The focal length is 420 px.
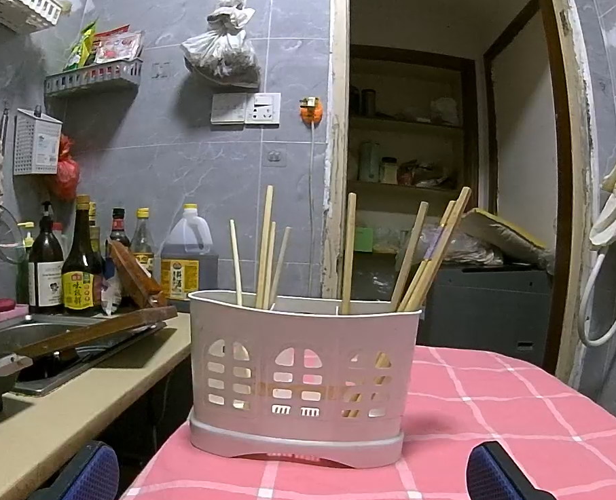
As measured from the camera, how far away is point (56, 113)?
3.177 ft

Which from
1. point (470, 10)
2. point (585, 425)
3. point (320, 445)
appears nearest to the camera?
point (320, 445)

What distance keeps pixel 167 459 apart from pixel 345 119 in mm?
928

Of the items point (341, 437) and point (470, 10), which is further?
point (470, 10)

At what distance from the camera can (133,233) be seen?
3.297 ft

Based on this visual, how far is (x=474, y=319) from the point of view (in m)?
1.349

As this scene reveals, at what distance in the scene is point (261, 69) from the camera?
1000 millimetres

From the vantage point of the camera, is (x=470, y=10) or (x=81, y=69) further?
(x=470, y=10)

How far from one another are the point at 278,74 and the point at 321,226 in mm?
407

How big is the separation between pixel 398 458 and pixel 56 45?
49.47 inches

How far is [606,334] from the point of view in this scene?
34.73 inches

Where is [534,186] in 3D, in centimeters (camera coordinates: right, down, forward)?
(95.9, -30.9, 158.9)

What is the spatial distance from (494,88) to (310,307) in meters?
2.159

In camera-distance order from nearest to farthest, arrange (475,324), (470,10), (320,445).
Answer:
1. (320,445)
2. (475,324)
3. (470,10)

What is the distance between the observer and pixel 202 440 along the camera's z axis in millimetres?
313

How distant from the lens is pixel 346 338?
0.968 ft

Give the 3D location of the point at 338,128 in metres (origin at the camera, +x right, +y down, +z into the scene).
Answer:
(0.077, -0.305, 1.009)

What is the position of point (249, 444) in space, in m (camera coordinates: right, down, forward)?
(-0.046, 0.153, 0.301)

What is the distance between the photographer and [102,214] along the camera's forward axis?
101.1 cm

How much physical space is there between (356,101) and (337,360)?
2208 millimetres

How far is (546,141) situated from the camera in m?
1.469

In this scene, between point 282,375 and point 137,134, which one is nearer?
point 282,375

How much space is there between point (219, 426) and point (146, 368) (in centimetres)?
23.4
